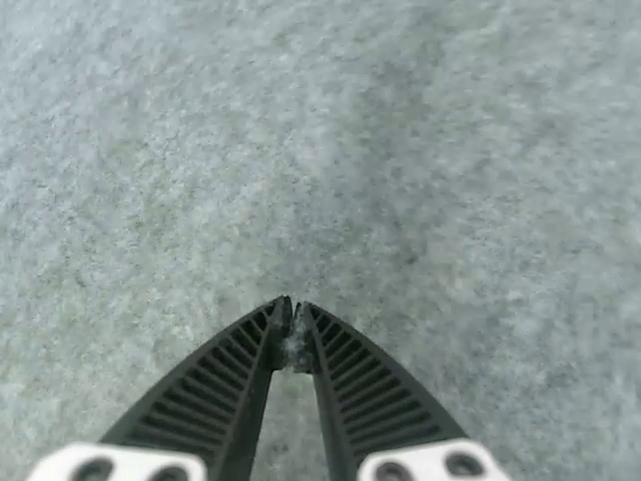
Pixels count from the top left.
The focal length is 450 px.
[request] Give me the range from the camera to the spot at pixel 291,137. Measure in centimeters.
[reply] 19.4 centimeters
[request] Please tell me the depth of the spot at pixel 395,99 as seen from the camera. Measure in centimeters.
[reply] 18.7 centimeters
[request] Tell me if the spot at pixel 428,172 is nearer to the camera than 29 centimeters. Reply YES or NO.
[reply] YES
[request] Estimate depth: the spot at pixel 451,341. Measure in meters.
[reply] 0.160 meters
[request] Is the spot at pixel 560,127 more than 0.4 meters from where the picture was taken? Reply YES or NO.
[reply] NO
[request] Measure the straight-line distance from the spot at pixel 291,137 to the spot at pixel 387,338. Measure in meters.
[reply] 0.093 meters
